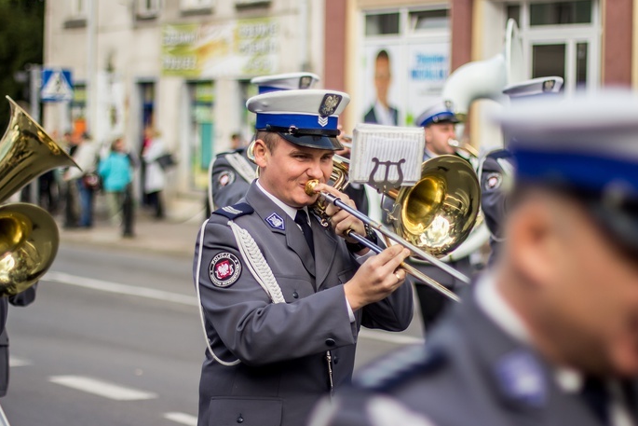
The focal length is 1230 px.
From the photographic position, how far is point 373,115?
21.1 m

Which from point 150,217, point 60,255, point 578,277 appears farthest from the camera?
point 150,217

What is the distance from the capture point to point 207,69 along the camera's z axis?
2462 cm

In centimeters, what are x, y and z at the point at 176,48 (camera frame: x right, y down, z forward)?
(-295, -341, 2533)

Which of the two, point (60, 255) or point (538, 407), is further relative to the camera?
point (60, 255)

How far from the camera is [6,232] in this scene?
445 centimetres

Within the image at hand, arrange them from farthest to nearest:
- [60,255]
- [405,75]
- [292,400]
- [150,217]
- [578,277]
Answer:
[150,217], [405,75], [60,255], [292,400], [578,277]

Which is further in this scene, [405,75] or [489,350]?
[405,75]

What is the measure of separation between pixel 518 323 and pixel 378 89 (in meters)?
19.9

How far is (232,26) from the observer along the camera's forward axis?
2399 centimetres

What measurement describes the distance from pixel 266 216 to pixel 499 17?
1622 cm

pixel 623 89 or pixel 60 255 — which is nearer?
pixel 623 89

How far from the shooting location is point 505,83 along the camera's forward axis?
9143 millimetres

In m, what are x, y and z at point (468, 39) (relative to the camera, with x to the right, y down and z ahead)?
(2.35, -2.73, 19.34)

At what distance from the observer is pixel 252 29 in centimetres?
2345

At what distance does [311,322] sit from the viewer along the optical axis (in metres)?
3.26

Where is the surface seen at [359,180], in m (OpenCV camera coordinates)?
(0.13, -0.10, 3.75)

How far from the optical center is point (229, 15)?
79.0ft

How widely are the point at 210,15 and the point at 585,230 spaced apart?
2363 cm

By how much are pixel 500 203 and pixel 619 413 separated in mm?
5242

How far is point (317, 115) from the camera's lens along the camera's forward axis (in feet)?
12.4

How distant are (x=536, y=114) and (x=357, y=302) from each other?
1.90 metres

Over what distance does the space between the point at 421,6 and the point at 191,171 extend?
22.7ft
